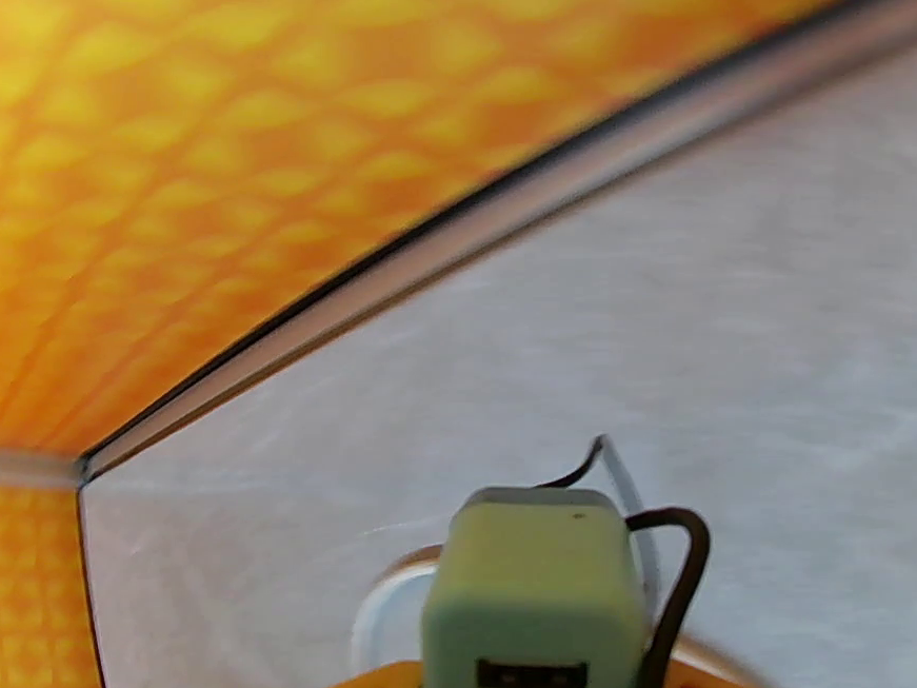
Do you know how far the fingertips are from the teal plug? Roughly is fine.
The gap between the jaw tips and the teal plug is about 3 centimeters.
